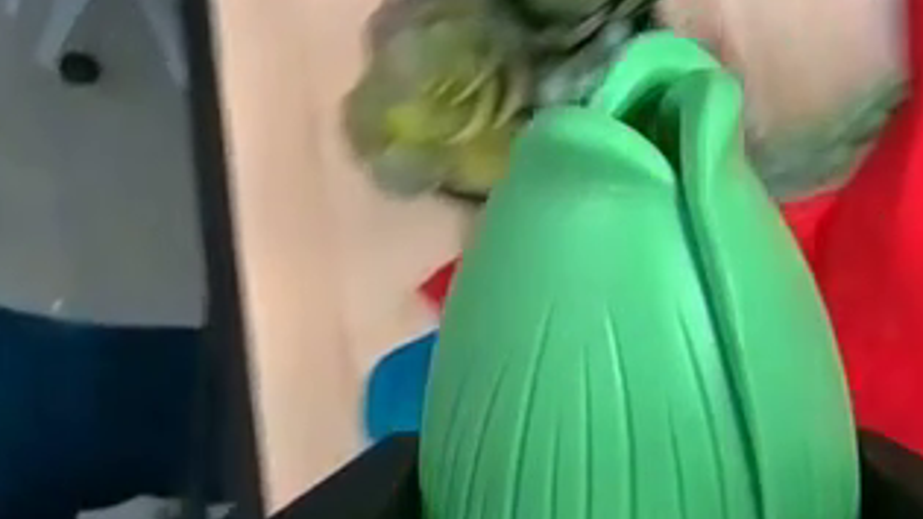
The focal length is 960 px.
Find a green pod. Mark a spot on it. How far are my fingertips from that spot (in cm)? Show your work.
Where the fingertips would meet: at (644, 471), depth: about 10.9 cm
Green pod: at (640, 453), depth: about 7.7 cm
Forward = object depth - fingertip depth = 7.7 - 10.9 = -3.2 cm
Right of the fingertips: about -0.3 cm
Down from the fingertips: about -0.7 cm
Distance = sqrt(forward^2 + right^2 + down^2) = sqrt((-3.2)^2 + (-0.3)^2 + (-0.7)^2) = 3.3 cm
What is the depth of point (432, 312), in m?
0.369
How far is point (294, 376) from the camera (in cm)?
39.6
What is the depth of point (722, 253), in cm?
7.6
